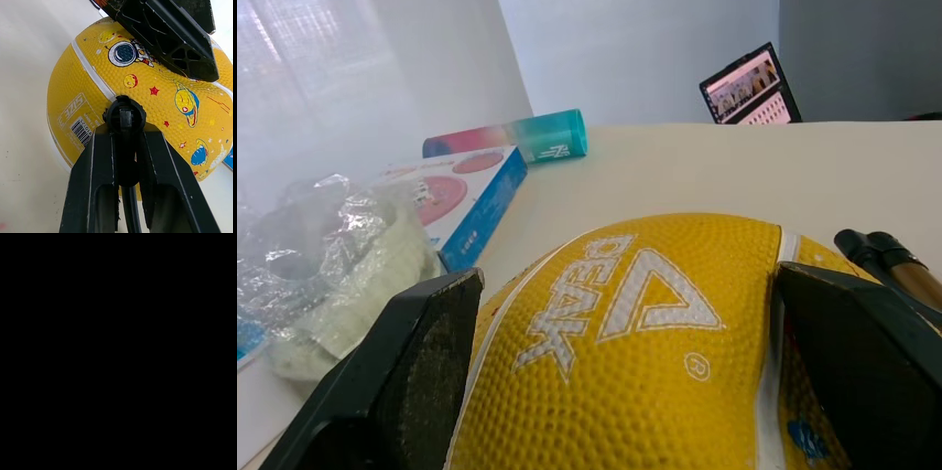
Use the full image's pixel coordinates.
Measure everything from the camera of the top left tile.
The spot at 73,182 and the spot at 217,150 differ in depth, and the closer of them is the spot at 73,182.
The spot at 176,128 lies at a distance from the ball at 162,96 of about two centimetres.
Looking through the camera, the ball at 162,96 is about eleven centimetres away.
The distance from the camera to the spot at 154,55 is eleven centimetres.
